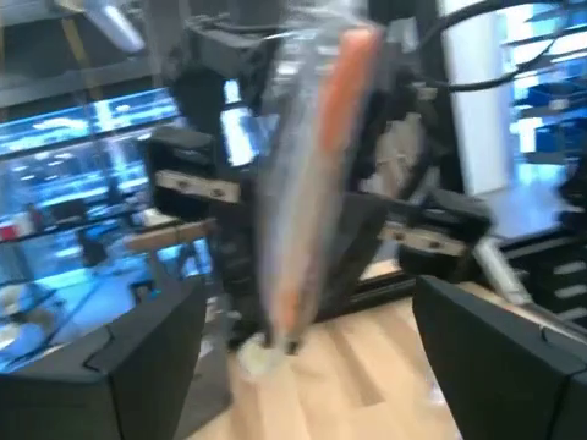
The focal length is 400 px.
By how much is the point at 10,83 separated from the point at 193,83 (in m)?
4.234

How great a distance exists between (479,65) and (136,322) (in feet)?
15.538

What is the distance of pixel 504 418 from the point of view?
7.2 centimetres

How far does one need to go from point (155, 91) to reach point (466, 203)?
4.103 meters

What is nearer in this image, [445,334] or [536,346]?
[536,346]

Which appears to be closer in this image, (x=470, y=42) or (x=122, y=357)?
(x=122, y=357)

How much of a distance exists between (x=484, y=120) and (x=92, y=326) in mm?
4225

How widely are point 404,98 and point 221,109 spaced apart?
15.64 inches

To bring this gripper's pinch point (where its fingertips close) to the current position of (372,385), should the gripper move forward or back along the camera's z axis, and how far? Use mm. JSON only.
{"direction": "forward", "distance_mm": 336}

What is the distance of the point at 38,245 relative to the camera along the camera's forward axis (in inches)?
152.35

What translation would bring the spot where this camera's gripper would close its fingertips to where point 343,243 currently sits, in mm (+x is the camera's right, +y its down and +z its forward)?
(17, -9, 84)

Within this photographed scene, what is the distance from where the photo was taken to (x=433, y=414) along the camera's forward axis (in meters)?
0.382

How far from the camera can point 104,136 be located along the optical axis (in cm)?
383.9

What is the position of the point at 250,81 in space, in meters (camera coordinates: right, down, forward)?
(-0.034, -0.108, 0.307)

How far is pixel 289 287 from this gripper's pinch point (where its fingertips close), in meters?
0.055

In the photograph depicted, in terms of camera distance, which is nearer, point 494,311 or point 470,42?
point 494,311

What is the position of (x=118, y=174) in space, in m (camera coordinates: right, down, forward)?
(-1.760, -0.459, 3.905)

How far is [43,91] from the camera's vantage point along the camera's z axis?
3.722 m

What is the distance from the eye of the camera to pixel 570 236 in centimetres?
68.0

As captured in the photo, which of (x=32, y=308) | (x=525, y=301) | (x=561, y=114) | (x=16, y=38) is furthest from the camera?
(x=561, y=114)

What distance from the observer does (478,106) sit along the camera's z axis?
418.4cm

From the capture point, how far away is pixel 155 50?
3.770 metres

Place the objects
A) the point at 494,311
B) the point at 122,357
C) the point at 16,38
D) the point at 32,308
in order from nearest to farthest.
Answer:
the point at 122,357 < the point at 494,311 < the point at 32,308 < the point at 16,38

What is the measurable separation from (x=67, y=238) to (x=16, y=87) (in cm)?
152.6

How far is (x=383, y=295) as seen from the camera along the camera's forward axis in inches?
25.04

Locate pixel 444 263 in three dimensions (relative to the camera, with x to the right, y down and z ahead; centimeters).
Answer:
(8.6, 2.5, 22.9)

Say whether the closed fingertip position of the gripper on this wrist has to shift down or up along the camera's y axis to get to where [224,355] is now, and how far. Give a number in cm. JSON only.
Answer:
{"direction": "down", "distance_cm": 14.7}
